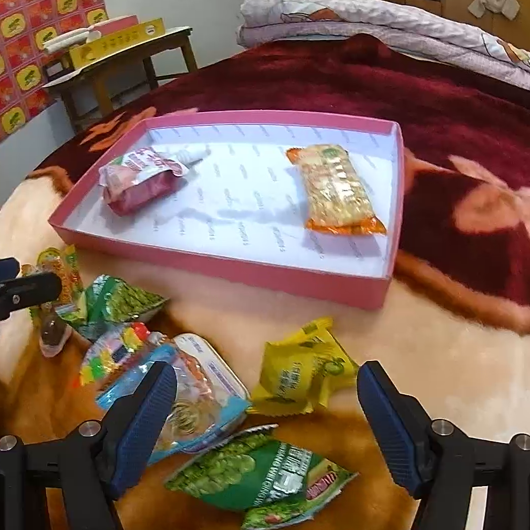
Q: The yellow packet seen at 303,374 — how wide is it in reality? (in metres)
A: 0.051 m.
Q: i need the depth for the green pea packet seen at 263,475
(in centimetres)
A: 10.7 cm.
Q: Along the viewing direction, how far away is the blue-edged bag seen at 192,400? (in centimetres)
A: 13.6 cm.
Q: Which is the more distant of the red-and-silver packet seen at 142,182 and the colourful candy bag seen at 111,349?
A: The red-and-silver packet.
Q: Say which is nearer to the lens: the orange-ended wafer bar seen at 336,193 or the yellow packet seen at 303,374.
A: The yellow packet.
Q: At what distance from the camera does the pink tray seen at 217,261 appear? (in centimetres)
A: 17.7 cm.
